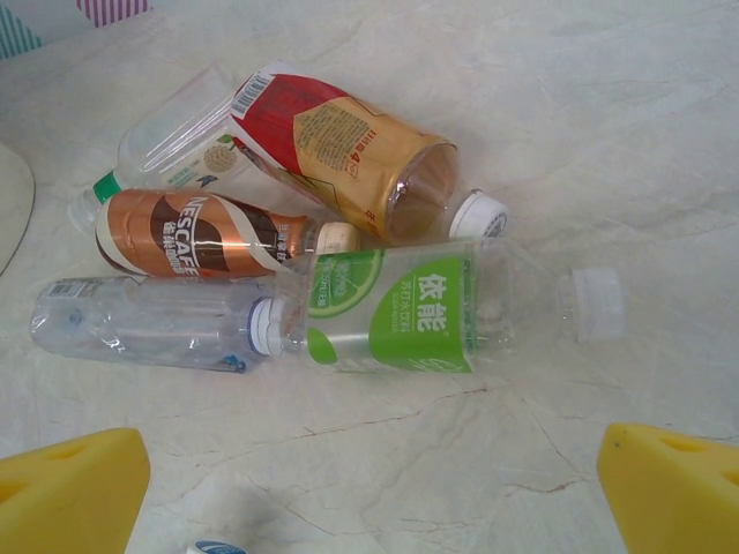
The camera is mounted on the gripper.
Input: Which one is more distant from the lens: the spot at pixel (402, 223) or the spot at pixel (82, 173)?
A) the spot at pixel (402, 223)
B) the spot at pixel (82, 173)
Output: B)
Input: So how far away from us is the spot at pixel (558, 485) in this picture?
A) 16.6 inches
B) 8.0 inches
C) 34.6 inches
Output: B)
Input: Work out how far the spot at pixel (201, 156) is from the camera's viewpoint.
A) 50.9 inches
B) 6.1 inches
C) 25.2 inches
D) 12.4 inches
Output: D)
